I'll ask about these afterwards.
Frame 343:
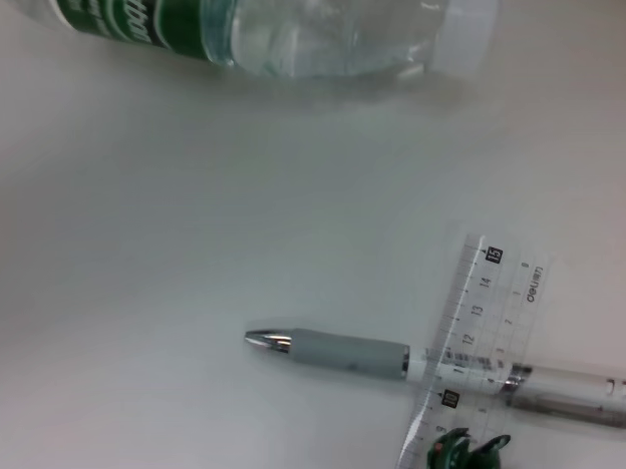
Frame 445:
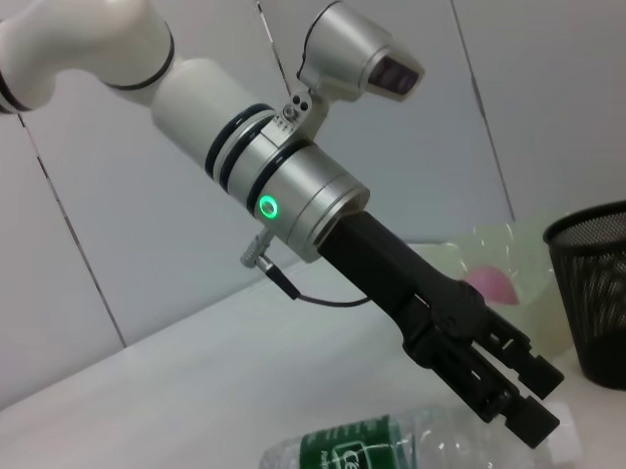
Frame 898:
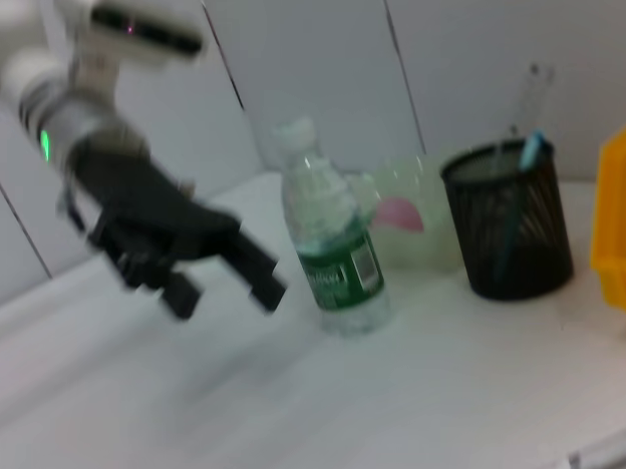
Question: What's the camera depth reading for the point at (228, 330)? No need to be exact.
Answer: ~57 centimeters

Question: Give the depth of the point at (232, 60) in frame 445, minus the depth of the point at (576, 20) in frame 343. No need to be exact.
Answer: 72 centimeters

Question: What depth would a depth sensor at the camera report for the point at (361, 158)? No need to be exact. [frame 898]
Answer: ~88 centimeters

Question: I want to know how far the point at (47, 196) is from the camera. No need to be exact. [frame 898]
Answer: ~93 centimeters

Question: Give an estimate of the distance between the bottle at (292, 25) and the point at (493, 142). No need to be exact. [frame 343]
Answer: ~9 centimeters

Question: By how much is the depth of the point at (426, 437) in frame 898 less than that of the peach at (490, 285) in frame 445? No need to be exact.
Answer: 16 centimeters

